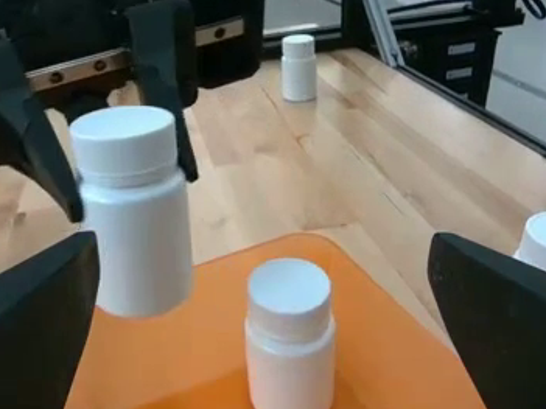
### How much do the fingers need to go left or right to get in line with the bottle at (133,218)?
left: 3.8cm

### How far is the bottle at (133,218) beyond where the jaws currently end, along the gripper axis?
4.9cm

